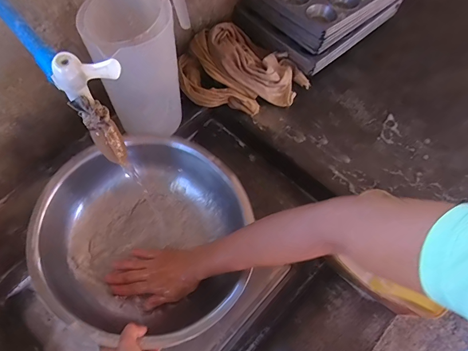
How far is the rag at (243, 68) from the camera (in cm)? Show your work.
Edge pixels: (179, 81), (309, 81)
Actual span ≈ 29.6 cm
Apparent span = 309 - 179 = 130 px
Focal length ≈ 330 px
Depth = focal length × actual span / apparent span = 330 × 29.6 / 130 = 75.1 cm
